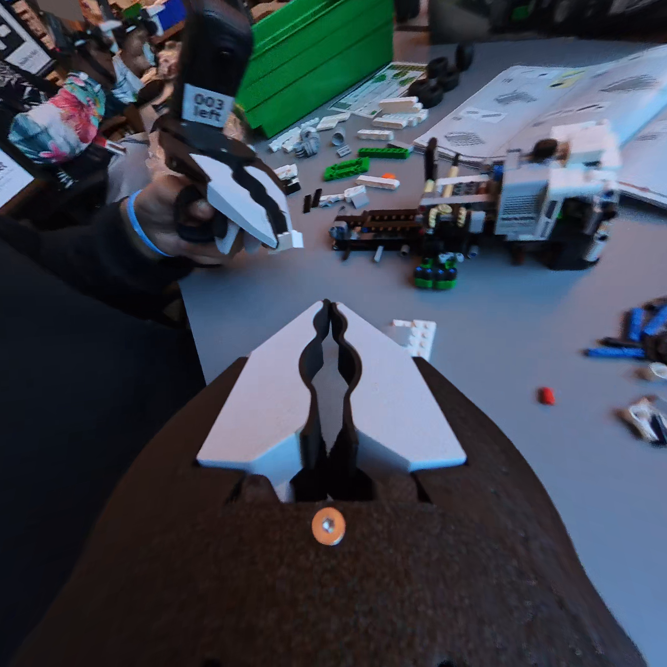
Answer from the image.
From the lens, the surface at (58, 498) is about 7 inches away.
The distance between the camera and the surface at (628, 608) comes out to 5 inches.
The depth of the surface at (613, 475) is 6 inches.
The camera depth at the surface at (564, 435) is 6 inches.
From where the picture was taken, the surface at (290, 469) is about 3 inches away.
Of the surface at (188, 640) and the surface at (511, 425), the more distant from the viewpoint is the surface at (511, 425).
